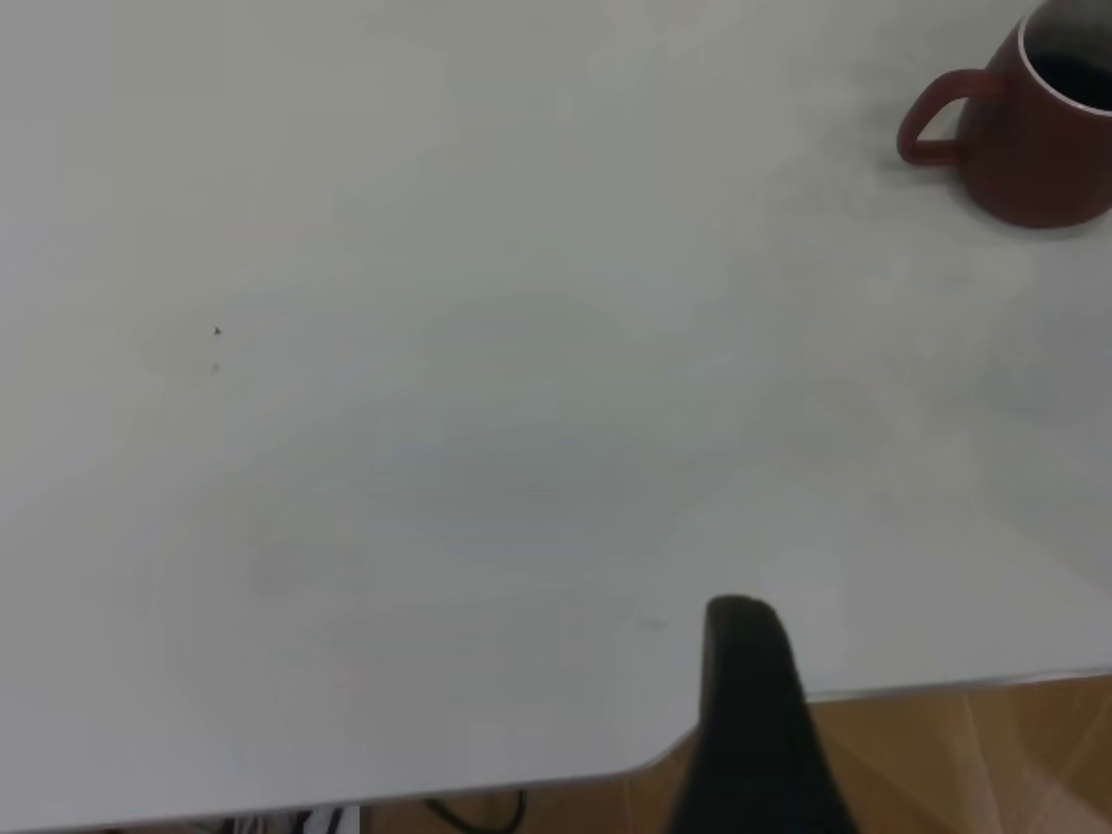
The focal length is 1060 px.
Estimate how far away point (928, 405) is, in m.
0.504
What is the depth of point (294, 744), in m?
0.442
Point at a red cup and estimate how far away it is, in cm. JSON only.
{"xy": [1036, 120], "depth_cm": 48.8}
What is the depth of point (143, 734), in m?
0.445
